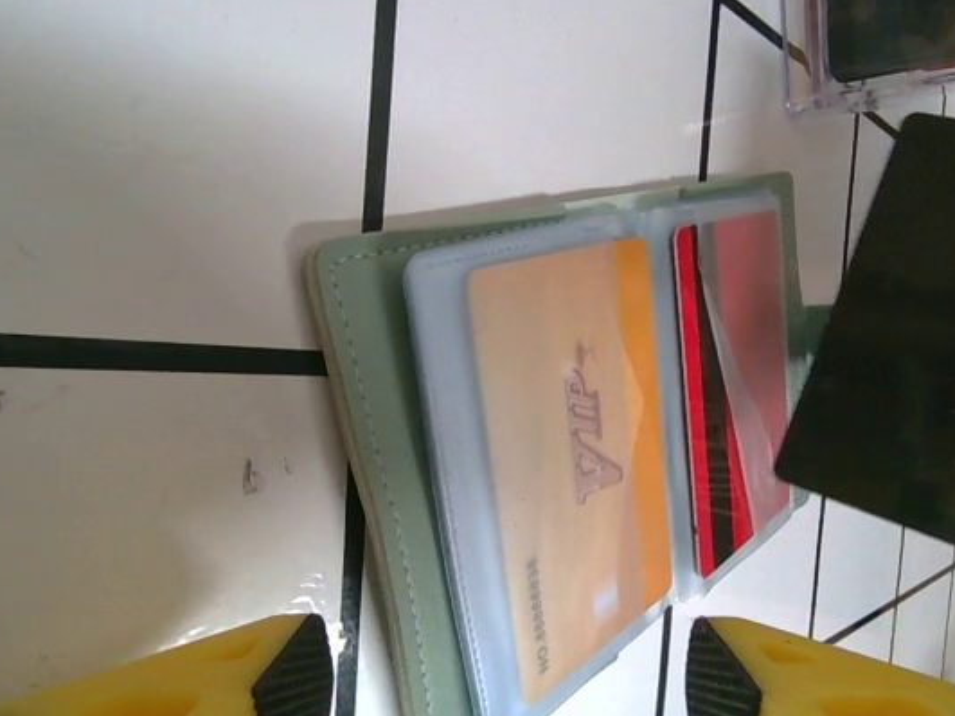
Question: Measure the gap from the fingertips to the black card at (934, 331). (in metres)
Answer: around 0.116 m

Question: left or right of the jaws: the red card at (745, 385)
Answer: right

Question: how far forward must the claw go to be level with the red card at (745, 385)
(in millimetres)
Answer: around 100 mm

